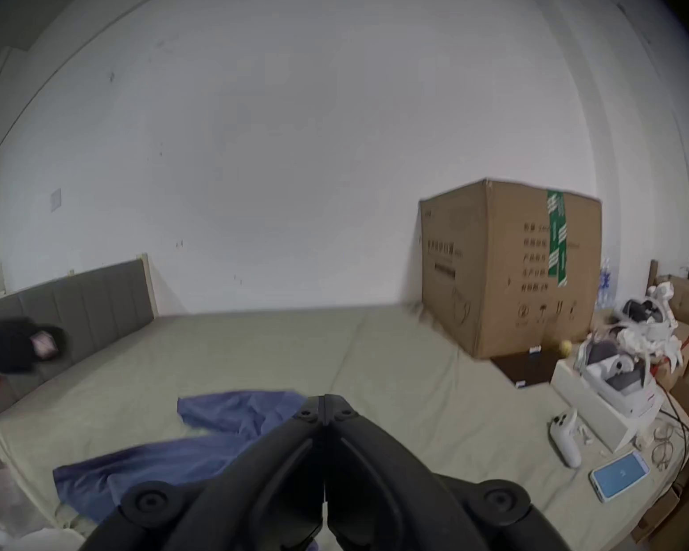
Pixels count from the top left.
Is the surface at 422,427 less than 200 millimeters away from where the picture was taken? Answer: no
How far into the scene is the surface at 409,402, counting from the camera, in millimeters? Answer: 498 millimeters
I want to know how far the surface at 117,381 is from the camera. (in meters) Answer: 0.522 meters
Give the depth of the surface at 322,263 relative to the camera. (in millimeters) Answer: 1211 millimeters
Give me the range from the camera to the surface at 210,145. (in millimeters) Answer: 1079 millimeters
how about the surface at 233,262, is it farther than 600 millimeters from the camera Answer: yes
